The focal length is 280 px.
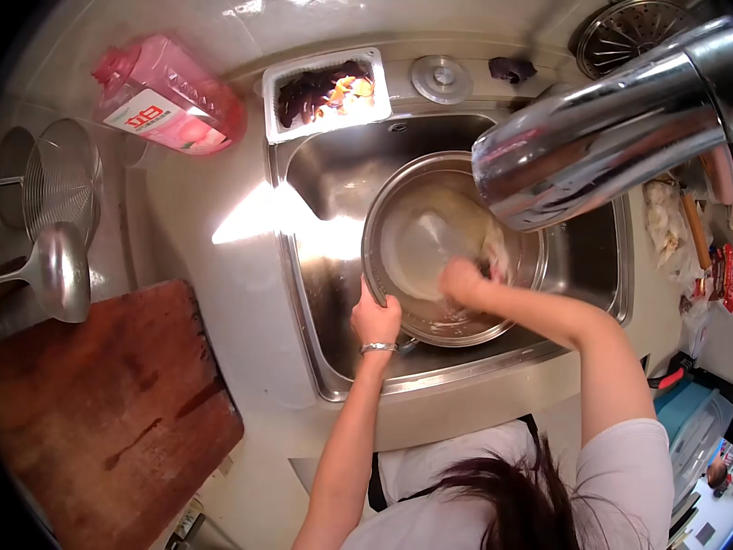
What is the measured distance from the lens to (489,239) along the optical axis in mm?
526

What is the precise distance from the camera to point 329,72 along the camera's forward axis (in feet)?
0.961

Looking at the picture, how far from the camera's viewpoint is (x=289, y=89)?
0.966 feet

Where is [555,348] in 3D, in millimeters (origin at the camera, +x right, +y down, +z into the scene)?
(315, 125, 383)

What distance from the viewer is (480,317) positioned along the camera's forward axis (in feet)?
1.700

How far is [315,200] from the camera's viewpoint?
507 mm

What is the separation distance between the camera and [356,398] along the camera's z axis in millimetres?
342

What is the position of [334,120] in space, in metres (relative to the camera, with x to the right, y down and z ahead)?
(-0.041, -0.183, 0.298)

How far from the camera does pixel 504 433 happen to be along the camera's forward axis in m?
0.375

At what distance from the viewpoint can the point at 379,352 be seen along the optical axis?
0.373 m

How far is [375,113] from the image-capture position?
29.1 cm

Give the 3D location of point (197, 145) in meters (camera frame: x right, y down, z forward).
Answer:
(-0.222, -0.165, 0.286)

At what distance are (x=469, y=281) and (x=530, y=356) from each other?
0.166m
